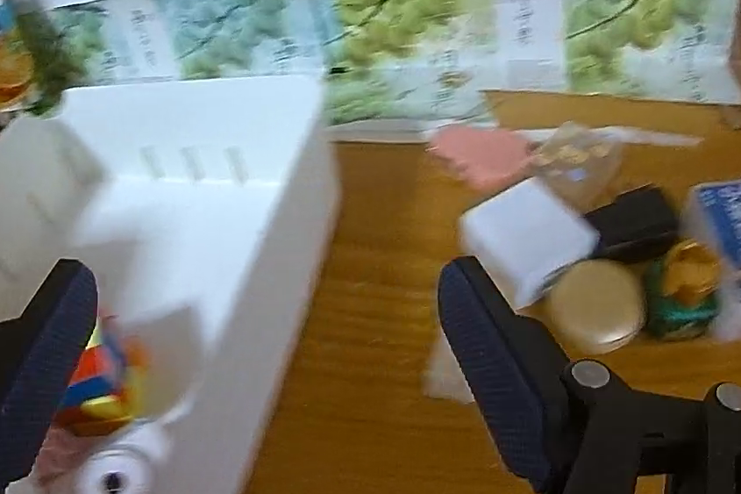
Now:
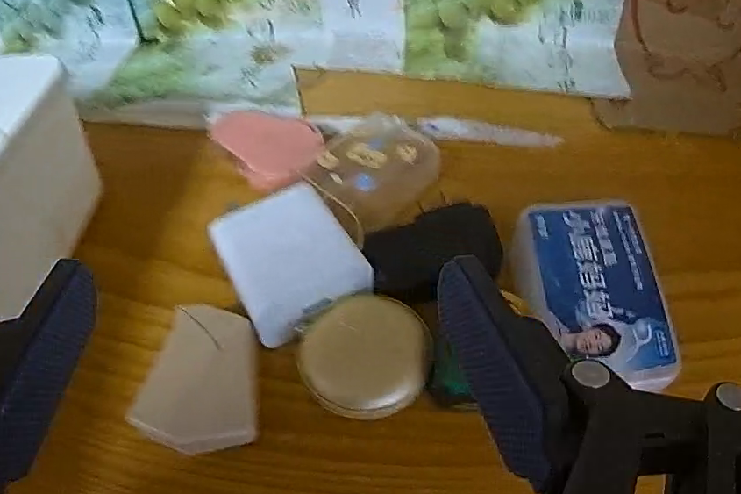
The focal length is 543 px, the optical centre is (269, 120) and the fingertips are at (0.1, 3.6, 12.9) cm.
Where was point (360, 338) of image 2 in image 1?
[591, 293]
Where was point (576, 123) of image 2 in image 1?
[709, 125]
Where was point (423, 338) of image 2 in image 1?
[637, 288]
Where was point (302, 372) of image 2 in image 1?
[551, 323]
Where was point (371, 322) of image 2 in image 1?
[597, 279]
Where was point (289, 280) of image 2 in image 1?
[539, 252]
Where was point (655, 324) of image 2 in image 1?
out of view
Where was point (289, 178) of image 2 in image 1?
[512, 176]
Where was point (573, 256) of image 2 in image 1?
[732, 217]
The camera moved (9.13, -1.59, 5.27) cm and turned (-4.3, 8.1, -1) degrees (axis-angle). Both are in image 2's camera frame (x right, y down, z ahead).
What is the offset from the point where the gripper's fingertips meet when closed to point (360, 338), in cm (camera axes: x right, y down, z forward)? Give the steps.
In image 1: (591, 293)
Lens distortion: too large to triangulate
Estimated depth: about 20.1 cm
Right of the camera: about 3.6 cm
Down from the camera: about 8.7 cm
From the fingertips = (right, down, depth) - fingertips = (3.6, 8.7, 20.1) - (0.1, 3.6, 12.9) = (3.5, 5.1, 7.2) cm
Between the fingers? no
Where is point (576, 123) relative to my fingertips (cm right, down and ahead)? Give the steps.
In image 1: (709, 125)
Lens distortion: too large to triangulate
Estimated depth: about 28.8 cm
Right of the camera: about 18.4 cm
Down from the camera: about 0.2 cm
From the fingertips = (right, down, depth) - fingertips = (18.4, 0.2, 28.8) - (0.1, 3.6, 12.9) = (18.3, -3.4, 15.9) cm
Between the fingers? no
